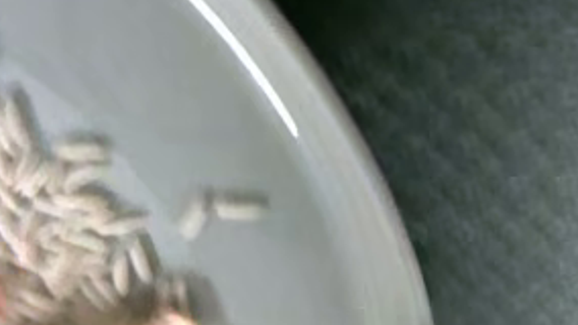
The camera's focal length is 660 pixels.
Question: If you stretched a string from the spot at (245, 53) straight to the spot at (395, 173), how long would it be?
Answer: The straight-line distance between the spot at (245, 53) and the spot at (395, 173) is 2.6 cm.

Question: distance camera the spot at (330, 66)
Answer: Along the camera's viewing axis, the spot at (330, 66) is 8.6 cm out.

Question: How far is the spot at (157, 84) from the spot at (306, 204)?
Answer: The Euclidean distance from the spot at (157, 84) to the spot at (306, 204) measures 2.6 cm.

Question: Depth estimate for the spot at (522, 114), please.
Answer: Seen from the camera, the spot at (522, 114) lies at a depth of 8.1 cm.

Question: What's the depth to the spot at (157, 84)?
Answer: The camera depth at the spot at (157, 84) is 9.4 cm.

